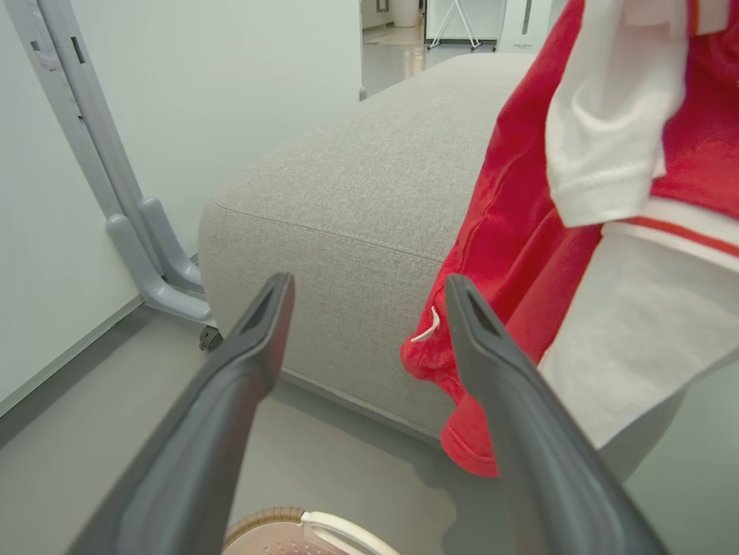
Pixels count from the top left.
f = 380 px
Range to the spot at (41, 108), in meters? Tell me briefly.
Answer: The range from the camera to the spot at (41, 108) is 0.47m.
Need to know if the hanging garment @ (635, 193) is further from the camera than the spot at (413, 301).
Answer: no
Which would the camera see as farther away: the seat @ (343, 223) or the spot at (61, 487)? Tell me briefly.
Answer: For the seat @ (343, 223) versus the spot at (61, 487), the deeper object is the spot at (61, 487).
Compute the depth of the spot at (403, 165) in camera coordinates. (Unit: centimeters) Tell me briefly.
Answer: The distance from the camera to the spot at (403, 165) is 42cm.
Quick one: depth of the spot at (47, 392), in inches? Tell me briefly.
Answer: The camera sees the spot at (47, 392) at a depth of 24in.
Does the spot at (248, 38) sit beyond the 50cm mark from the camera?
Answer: yes
